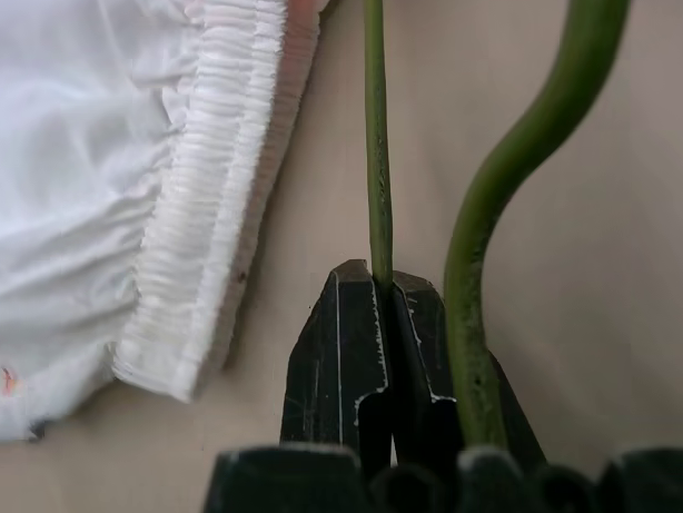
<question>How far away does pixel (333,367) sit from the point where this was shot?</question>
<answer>Roughly 6.1 cm.</answer>
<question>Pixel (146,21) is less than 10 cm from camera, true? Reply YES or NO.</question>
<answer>NO.</answer>
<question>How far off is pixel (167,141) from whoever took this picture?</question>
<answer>Roughly 13.3 cm.</answer>
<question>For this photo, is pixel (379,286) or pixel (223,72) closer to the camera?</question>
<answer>Pixel (379,286).</answer>
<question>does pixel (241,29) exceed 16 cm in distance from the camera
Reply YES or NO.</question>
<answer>NO.</answer>
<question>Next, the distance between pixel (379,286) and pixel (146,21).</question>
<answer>Roughly 12.1 cm.</answer>
